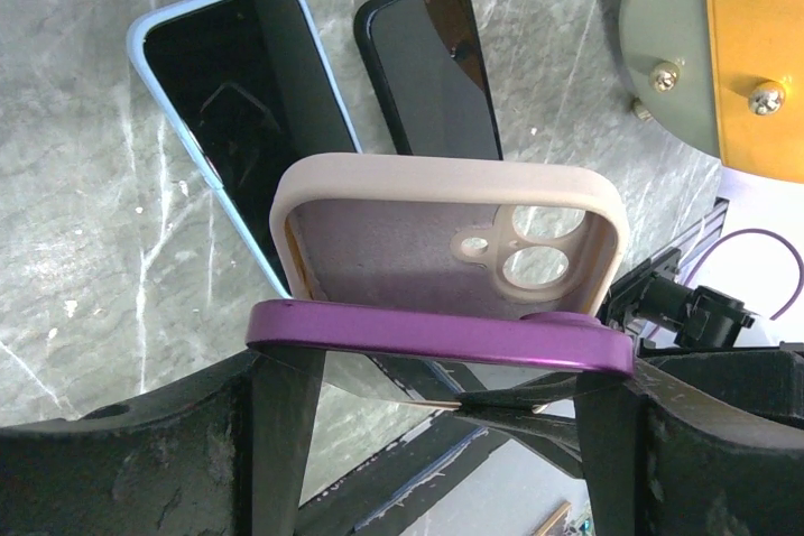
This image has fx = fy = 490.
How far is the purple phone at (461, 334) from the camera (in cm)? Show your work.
True span ≈ 7.5 cm
Endpoints: (250, 321), (632, 346)
Span in the image = √((632 - 250)² + (346 - 321)²) = 383 px
Distance = focal length · true span / span in the image = 490 · 7.5 / 383 = 9.6 cm
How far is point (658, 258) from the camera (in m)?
0.680
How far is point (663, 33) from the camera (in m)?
0.350
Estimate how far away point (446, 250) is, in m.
0.108
